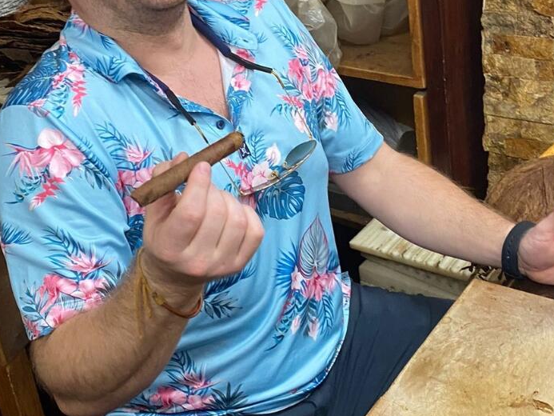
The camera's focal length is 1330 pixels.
Q1. How far is the blue floral shirt from me, looking through this camera?
A1. Estimated at 1.52 m.

Q2. Which lies at a shorter distance from the camera: the cigar or the black wristwatch?
A2. Pretty sure it's the cigar.

Q3. If I'm looking through this camera, how far away is the gold beaded bracelet?
A3. Roughly 1.36 m from the viewpoint.

